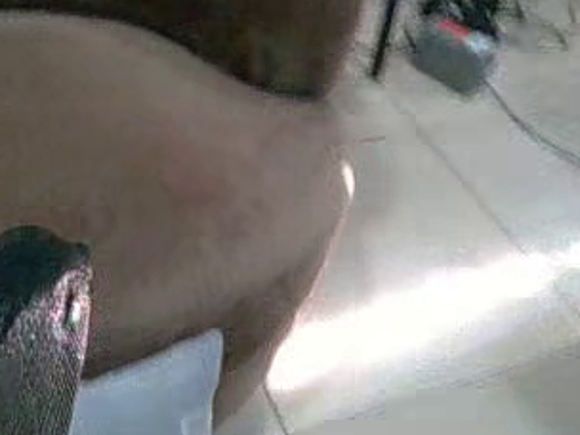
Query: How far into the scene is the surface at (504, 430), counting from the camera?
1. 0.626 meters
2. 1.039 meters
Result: 2
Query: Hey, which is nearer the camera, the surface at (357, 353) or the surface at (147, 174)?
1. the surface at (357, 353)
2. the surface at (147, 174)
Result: 2
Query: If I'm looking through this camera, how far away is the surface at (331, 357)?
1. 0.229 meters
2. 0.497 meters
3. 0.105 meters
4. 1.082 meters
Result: 4
